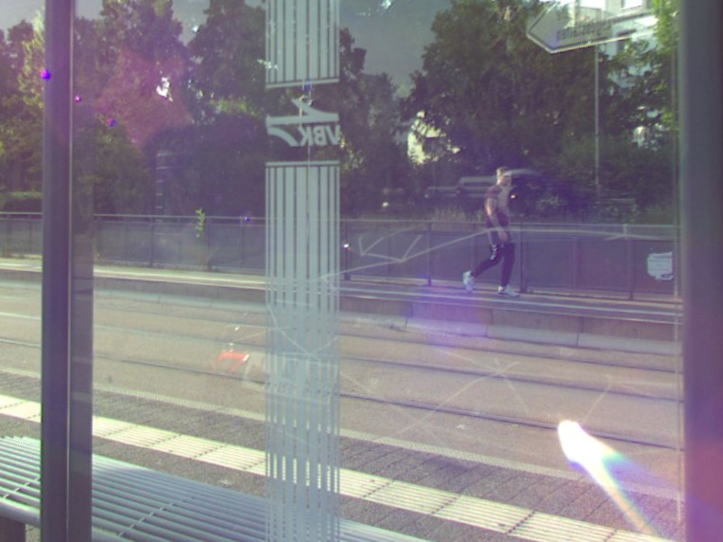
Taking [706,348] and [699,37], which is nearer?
[699,37]

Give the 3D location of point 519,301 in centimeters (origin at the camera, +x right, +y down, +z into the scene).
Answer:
(181, 33, 1202)

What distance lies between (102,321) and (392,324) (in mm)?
3595

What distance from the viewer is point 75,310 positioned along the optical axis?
12866mm

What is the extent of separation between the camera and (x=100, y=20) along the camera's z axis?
2093 mm

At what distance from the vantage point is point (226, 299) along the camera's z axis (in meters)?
13.2

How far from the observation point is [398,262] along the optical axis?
15052 millimetres

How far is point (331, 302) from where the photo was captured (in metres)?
12.4

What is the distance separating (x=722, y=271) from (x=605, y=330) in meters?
2.90

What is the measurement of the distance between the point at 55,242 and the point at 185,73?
709 inches

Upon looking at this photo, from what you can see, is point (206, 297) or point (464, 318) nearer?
point (464, 318)

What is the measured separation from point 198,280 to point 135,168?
1425 cm

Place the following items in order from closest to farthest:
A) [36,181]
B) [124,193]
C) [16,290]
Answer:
1. [36,181]
2. [16,290]
3. [124,193]

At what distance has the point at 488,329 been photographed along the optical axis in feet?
37.0

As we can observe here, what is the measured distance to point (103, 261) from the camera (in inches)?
713

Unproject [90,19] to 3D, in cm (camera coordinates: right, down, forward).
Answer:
(-62, -56, 206)

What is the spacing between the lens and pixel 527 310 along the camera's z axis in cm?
1118

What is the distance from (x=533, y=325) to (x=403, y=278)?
408 centimetres

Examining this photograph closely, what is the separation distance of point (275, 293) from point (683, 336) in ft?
16.2

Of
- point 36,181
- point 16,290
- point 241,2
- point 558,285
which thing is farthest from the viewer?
point 16,290

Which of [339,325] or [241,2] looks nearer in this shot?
[241,2]

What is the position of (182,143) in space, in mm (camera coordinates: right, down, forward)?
(-377, -258, 1949)

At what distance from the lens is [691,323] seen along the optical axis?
1037cm
